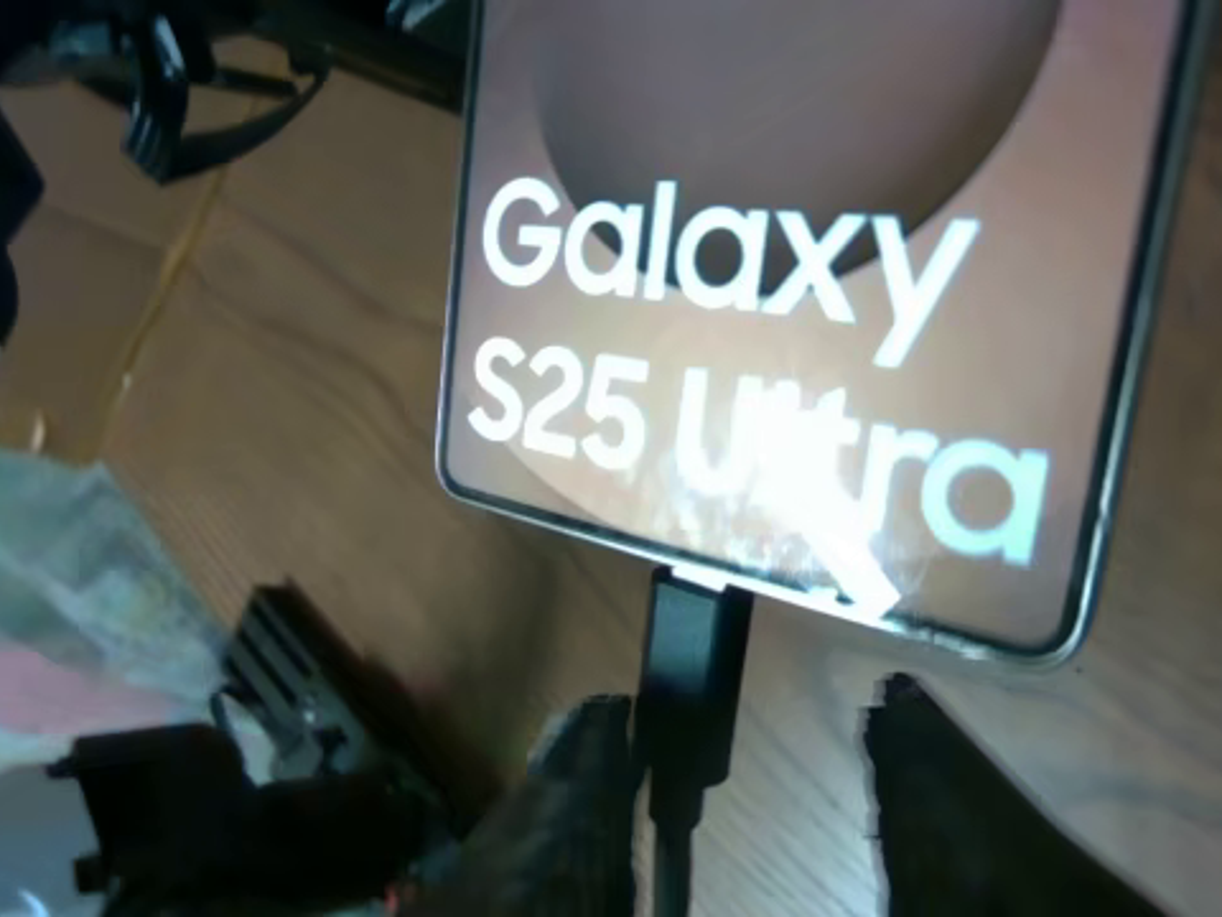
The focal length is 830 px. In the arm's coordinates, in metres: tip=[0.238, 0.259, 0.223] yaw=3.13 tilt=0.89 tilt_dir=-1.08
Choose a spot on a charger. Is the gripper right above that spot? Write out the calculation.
Charger: pixel (688, 668)
Going straight down, the gripper lands at: (720, 758)
Error right in the image ≈ 0.001 m
Error up in the image ≈ 0.009 m
Image right, in the arm's axes = (cos(yaw), sin(yaw)) = (cos(3.13), sin(3.13)) = (-1.000, 0.012)
Image up, in the arm's axes = (-sin(yaw), cos(yaw)) = (-0.012, -1.000)
Move = error right × image right + error up × image up = 0.001 × (-1.000, 0.012) + 0.009 × (-0.012, -1.000) = (-0.001, -0.009) m
Goal = tip + move = (0.238, 0.259) + (-0.001, -0.009) = (0.237, 0.250) m
Distance to move = √((-0.001)² + (-0.009)²) = 0.009 m
Lined up (within 0.02 m)? 0.009 < 0.02, so yes
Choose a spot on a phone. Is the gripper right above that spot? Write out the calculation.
Phone: pixel (793, 304)
Going straight down, the gripper lands at: (720, 758)
Error right in the image ≈ 0.022 m
Error up in the image ≈ 0.041 m
Image right, in the arm's axes = (cos(yaw), sin(yaw)) = (cos(3.13), sin(3.13)) = (-1.000, 0.012)
Image up, in the arm's axes = (-sin(yaw), cos(yaw)) = (-0.012, -1.000)
Move = error right × image right + error up × image up = 0.022 × (-1.000, 0.012) + 0.041 × (-0.012, -1.000) = (-0.022, -0.041) m
Goal = tip + move = (0.238, 0.259) + (-0.022, -0.041) = (0.216, 0.218) m
Distance to move = √((-0.022)² + (-0.041)²) = 0.047 m
Lined up (within 0.02 m)? 0.047 ≥ 0.02, so no
